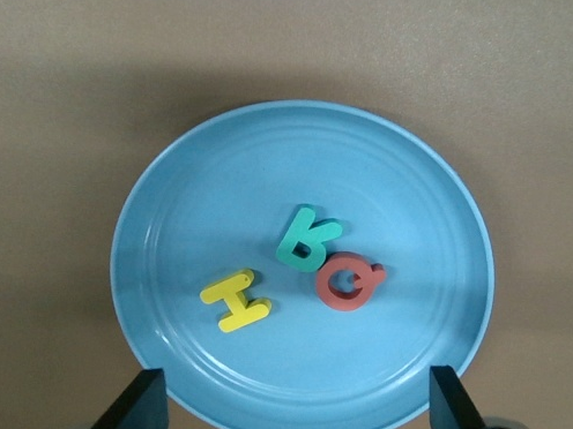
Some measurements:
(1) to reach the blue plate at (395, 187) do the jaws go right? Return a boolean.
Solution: true
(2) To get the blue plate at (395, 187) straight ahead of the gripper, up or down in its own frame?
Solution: up
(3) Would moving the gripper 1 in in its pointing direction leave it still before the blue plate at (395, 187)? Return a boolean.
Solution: true
